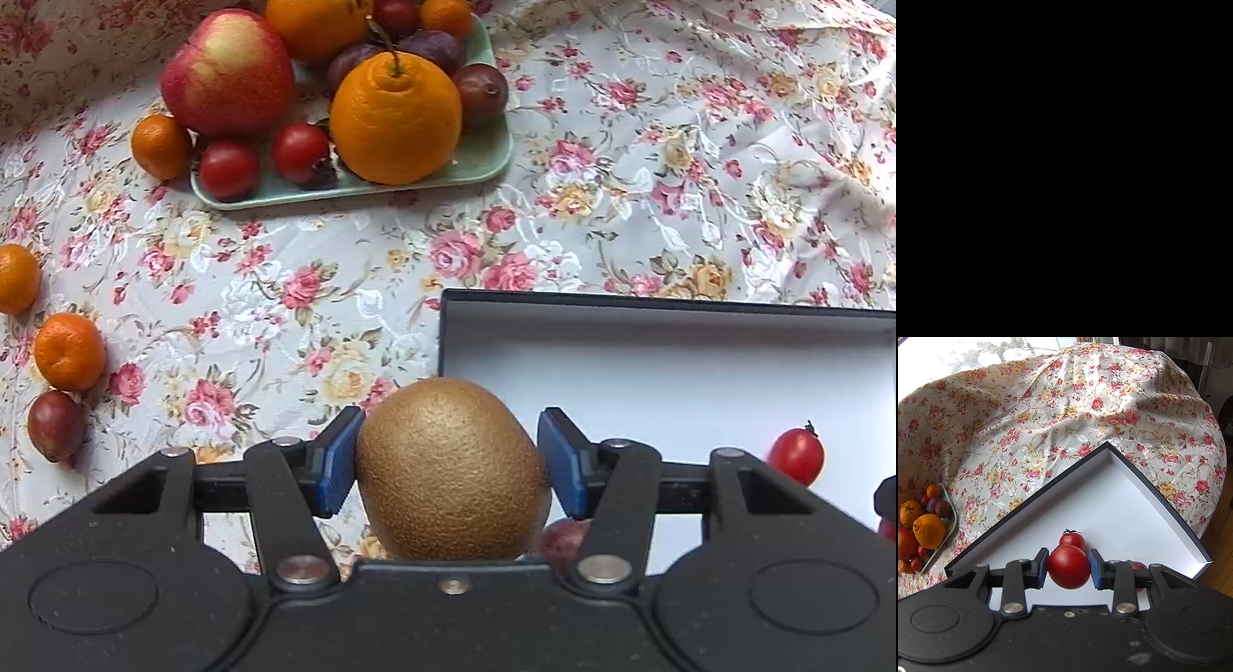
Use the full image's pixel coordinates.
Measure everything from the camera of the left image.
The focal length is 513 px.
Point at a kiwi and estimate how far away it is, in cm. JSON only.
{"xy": [451, 469], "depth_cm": 11.1}
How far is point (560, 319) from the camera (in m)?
0.25
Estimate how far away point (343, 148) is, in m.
0.25
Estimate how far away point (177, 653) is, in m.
0.04
